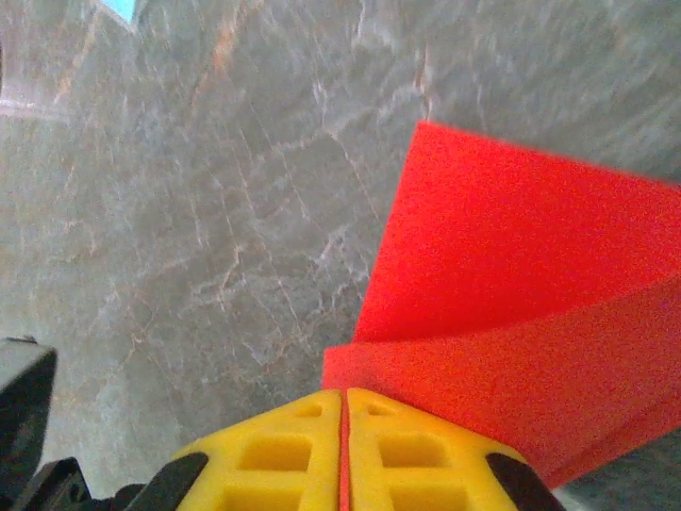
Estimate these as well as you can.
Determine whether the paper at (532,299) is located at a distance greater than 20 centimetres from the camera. no
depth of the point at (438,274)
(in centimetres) Roughly 9.6 centimetres from the viewpoint.
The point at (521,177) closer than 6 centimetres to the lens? no
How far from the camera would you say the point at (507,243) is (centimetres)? Close to 8.5 centimetres.
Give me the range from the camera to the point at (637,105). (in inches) Estimated at 2.8 inches.
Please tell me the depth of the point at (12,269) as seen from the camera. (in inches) 14.7 inches or so.
